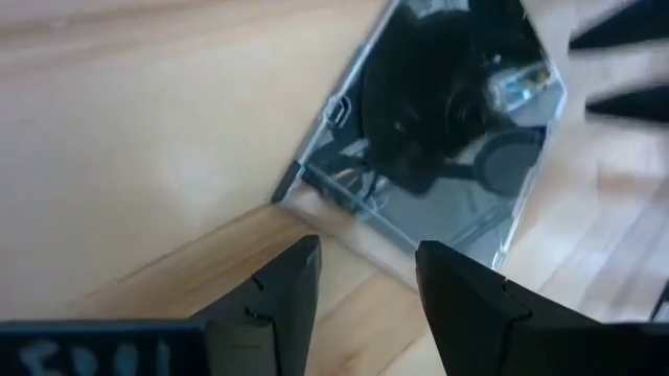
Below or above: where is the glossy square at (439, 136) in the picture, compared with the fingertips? above
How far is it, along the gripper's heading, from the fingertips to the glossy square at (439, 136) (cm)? 3.4 cm
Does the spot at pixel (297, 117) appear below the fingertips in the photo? no
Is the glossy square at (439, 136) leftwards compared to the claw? no
